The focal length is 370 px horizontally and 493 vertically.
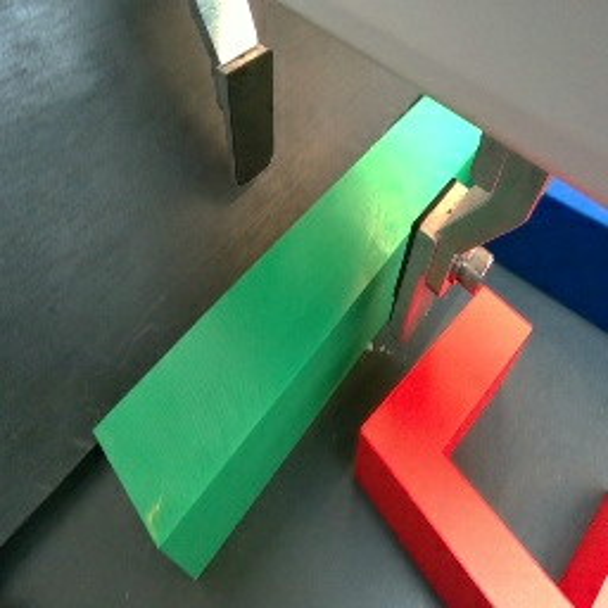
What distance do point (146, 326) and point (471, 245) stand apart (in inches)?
4.83

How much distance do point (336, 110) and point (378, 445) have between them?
149 millimetres

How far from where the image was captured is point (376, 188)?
161 millimetres

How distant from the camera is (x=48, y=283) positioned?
0.137 meters

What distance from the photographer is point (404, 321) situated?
12.4 cm

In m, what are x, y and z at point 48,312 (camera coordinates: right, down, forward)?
(-0.092, 0.002, 0.137)

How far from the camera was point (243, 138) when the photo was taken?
0.480ft

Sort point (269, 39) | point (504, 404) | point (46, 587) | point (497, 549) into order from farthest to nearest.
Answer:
point (269, 39)
point (504, 404)
point (46, 587)
point (497, 549)

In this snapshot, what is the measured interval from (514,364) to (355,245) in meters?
0.081

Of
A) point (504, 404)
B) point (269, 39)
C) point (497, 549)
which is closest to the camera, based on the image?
point (497, 549)

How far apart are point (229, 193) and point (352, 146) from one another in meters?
0.081

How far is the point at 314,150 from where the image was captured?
7.87 inches

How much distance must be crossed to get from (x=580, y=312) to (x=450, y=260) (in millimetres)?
110

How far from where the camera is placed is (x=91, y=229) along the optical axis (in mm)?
145

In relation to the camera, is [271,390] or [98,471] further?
[98,471]

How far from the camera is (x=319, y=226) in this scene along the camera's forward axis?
5.95 inches

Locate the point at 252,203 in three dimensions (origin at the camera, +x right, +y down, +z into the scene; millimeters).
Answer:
(-21, -38, 180)

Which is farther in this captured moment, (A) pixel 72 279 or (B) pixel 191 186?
(B) pixel 191 186

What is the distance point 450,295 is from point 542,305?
4.2 centimetres

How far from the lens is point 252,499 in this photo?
13.7 cm

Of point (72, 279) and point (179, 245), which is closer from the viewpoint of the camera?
point (72, 279)

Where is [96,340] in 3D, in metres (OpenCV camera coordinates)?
(-0.078, 0.010, 0.144)

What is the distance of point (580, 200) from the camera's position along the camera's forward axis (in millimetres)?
152
